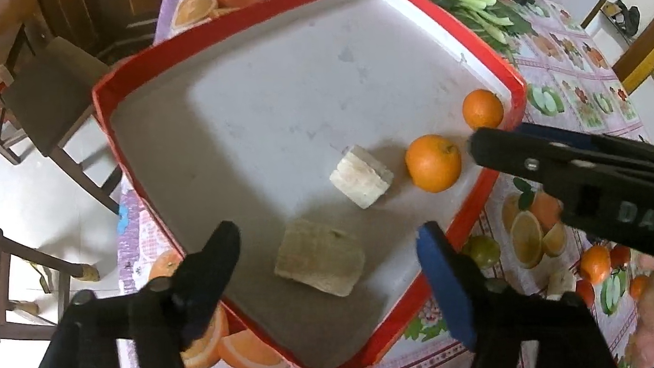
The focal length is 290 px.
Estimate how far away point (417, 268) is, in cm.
15.0
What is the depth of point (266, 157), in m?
0.163
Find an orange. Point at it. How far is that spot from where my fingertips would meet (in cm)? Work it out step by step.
Where the fingertips would meet: at (326, 223), depth ≈ 13.1 cm
Orange: at (433, 157), depth ≈ 15.9 cm
Forward = object depth − fingertip depth = 15.9 − 13.1 = 2.8 cm
Right of the fingertips ≈ 6.0 cm
Down from the fingertips ≈ -2.9 cm
Total distance = √(forward² + right² + down²) = √(2.8² + 6.0² + (-2.9)²) = 7.2 cm
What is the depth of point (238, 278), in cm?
12.7
